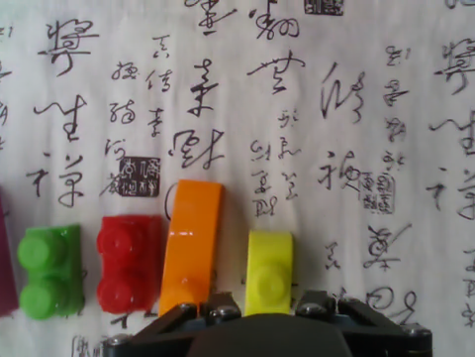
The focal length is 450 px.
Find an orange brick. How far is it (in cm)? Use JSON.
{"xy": [190, 249], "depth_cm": 30.3}
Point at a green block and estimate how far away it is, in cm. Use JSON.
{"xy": [49, 254], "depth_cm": 29.7}
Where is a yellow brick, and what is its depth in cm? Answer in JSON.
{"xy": [269, 261], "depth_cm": 29.9}
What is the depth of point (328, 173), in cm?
34.7
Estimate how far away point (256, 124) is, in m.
0.346
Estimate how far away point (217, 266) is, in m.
0.339
